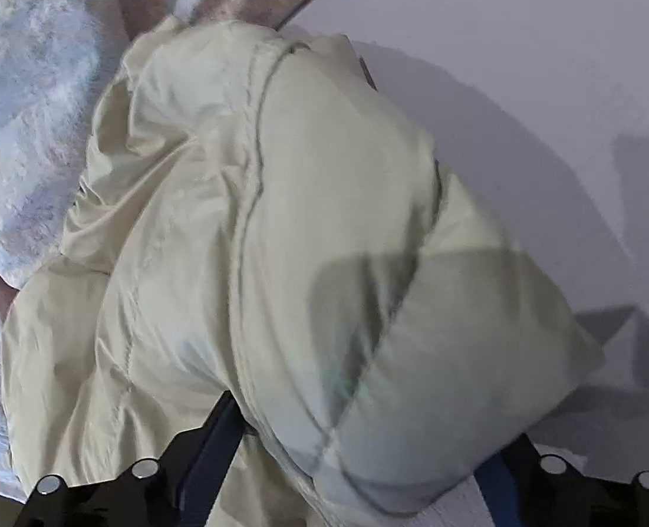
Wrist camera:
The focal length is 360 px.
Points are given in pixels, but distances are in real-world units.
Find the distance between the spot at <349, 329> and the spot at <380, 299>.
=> about 0.3 inches
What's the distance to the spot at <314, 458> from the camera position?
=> about 2.9 inches
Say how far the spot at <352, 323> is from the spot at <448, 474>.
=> about 1.5 inches
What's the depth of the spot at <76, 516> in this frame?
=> about 1.9 inches
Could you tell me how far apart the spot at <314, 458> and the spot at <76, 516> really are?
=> about 2.2 inches
